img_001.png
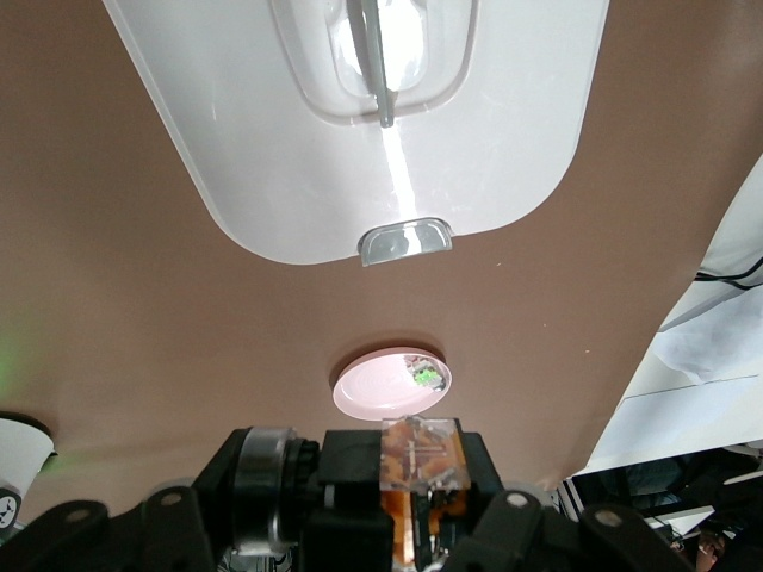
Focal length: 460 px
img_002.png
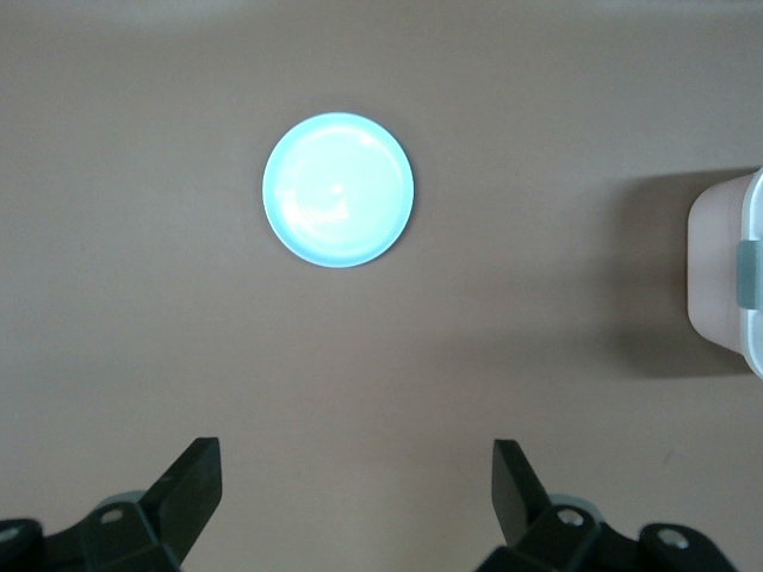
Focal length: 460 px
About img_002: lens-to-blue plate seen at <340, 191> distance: 58 cm
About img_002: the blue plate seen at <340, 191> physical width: 19 cm
